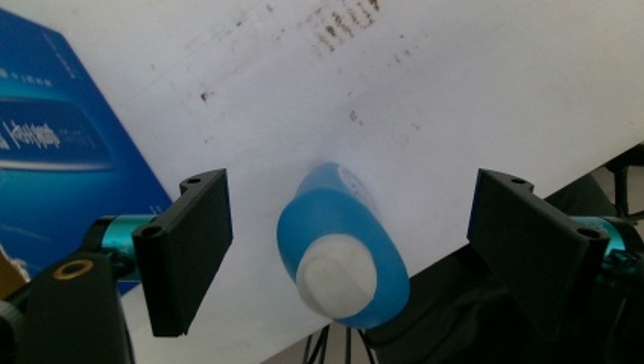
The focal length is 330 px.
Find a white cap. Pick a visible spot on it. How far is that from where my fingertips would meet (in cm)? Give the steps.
Where the fingertips would meet: at (350, 203), depth ≈ 11.4 cm
White cap: at (336, 279), depth ≈ 12.7 cm
Ahead = object depth - fingertip depth = 12.7 - 11.4 = 1.3 cm
Right of the fingertips ≈ -0.4 cm
Down from the fingertips ≈ 3.0 cm
Distance = √(ahead² + right² + down²) = √(1.3² + (-0.4)² + 3.0²) = 3.3 cm
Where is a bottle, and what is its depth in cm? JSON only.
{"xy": [340, 257], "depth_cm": 12.9}
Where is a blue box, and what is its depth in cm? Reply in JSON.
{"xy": [76, 178], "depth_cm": 23.7}
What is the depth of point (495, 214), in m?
0.094
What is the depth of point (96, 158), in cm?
26.7
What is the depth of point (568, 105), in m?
0.299
